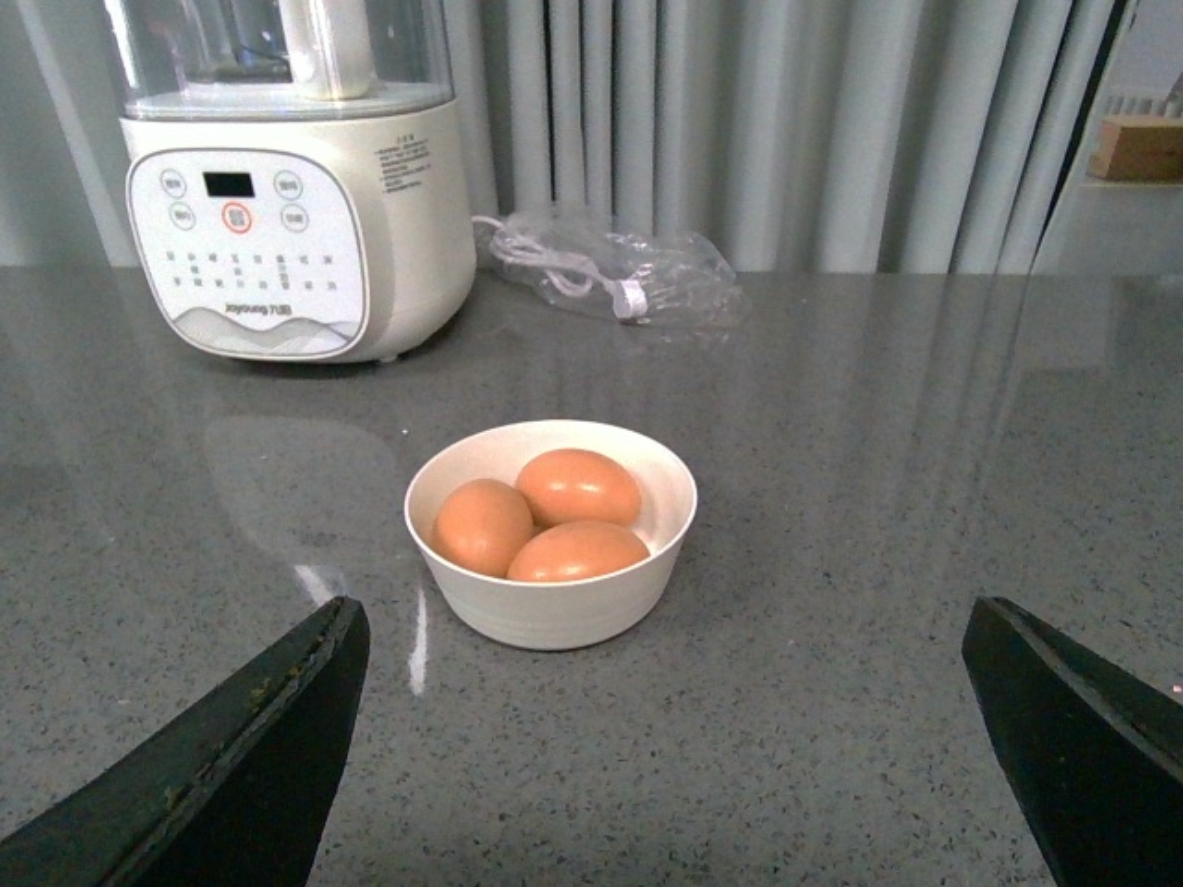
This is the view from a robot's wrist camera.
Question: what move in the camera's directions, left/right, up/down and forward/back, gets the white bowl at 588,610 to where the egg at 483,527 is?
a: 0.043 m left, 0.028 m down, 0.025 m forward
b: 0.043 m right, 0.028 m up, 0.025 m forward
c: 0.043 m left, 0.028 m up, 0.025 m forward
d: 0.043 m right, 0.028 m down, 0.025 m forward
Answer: c

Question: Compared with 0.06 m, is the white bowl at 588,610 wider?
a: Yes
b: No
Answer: a

